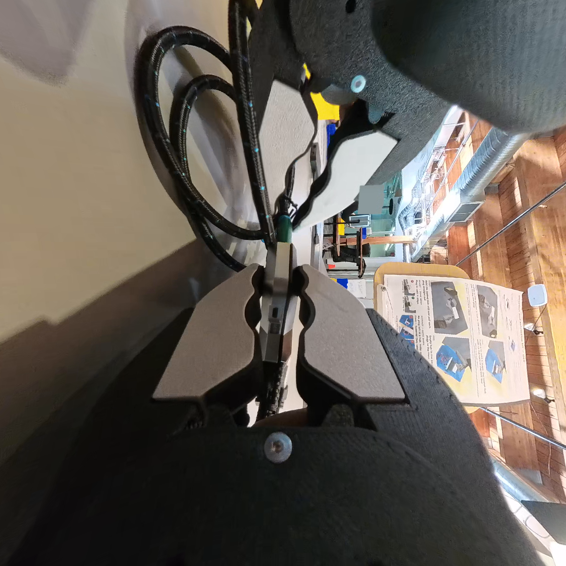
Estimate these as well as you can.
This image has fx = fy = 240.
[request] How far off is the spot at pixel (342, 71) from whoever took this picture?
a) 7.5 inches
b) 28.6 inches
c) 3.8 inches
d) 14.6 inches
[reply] c) 3.8 inches
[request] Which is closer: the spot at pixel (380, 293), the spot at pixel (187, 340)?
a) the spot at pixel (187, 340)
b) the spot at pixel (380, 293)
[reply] a) the spot at pixel (187, 340)
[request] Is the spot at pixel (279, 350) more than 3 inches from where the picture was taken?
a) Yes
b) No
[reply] a) Yes
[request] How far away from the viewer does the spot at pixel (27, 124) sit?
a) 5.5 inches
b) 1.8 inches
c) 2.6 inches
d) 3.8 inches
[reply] c) 2.6 inches
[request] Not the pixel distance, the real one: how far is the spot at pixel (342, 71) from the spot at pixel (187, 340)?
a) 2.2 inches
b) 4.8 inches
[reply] b) 4.8 inches
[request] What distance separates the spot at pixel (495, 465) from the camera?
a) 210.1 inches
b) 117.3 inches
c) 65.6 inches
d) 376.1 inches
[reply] b) 117.3 inches
